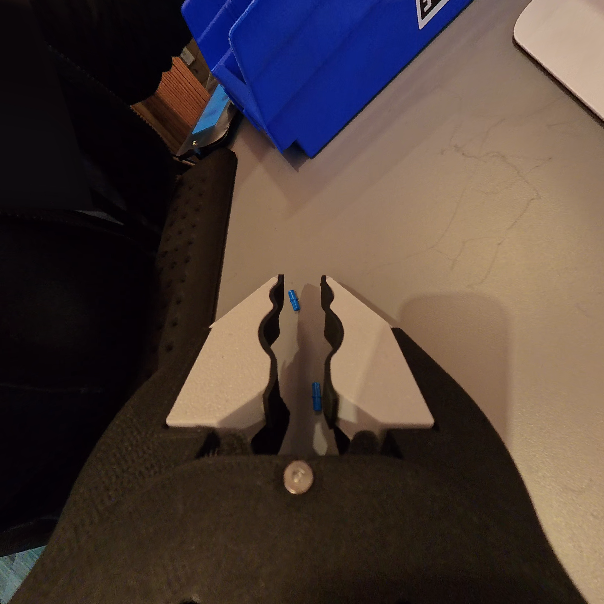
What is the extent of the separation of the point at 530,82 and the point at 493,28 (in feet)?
0.213

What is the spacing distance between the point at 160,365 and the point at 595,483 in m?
0.257

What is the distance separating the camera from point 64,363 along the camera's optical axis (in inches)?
7.84

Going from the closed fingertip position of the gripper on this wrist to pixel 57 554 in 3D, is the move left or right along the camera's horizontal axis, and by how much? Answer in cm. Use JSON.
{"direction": "left", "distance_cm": 4.2}

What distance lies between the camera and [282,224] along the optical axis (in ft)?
0.739

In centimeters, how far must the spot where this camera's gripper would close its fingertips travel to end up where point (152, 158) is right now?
27.7

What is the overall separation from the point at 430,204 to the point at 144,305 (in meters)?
0.279

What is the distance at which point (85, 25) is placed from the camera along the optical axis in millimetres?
263

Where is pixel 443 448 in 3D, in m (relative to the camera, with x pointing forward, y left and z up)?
(0.058, -0.032, -0.034)

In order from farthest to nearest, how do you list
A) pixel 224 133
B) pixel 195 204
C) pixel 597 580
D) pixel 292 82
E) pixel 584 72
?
pixel 224 133
pixel 195 204
pixel 292 82
pixel 584 72
pixel 597 580

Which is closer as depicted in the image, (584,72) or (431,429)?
(431,429)

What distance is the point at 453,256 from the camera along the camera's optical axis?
14.0cm

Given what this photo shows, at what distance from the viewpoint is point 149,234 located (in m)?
0.305

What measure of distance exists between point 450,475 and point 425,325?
0.304 feet

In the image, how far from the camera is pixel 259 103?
0.177 metres

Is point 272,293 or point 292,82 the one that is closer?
point 272,293

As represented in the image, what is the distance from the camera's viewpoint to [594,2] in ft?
0.459

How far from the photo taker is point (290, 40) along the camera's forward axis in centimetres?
15.7

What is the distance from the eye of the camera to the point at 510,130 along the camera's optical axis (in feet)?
0.479

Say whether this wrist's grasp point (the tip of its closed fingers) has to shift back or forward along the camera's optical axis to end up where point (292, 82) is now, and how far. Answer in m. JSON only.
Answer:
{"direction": "forward", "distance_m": 0.023}

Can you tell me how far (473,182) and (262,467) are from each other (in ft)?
0.581

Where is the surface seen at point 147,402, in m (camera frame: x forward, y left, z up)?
(0.067, 0.041, -0.027)

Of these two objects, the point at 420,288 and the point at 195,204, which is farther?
the point at 195,204

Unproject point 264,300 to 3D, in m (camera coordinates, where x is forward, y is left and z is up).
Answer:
(0.109, 0.016, 0.001)

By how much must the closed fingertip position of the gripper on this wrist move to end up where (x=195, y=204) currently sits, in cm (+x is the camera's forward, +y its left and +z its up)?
(12.7, 11.8, 9.3)

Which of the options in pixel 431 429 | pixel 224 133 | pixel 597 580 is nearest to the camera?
pixel 431 429

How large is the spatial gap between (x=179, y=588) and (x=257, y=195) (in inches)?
10.73
